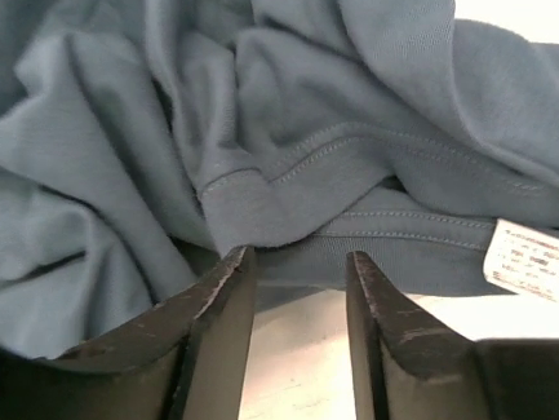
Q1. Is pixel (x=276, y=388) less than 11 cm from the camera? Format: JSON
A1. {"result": false}

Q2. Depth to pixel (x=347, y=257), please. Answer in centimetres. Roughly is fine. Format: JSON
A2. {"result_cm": 15}

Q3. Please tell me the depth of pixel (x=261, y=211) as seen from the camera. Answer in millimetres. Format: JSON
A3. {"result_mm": 167}

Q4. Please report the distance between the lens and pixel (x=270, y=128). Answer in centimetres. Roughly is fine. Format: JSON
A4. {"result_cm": 18}

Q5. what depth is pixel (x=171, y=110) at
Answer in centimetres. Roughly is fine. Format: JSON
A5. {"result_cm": 18}

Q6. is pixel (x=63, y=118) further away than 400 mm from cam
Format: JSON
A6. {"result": false}

